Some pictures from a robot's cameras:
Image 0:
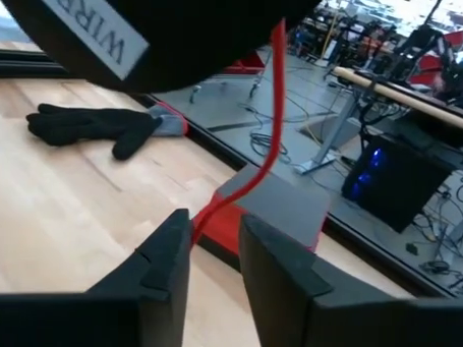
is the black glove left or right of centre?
left
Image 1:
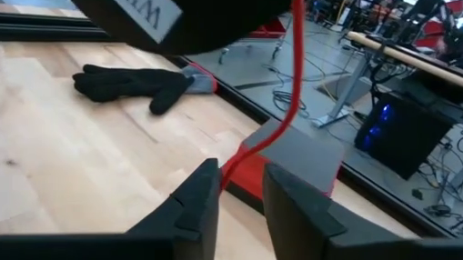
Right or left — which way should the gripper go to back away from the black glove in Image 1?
right
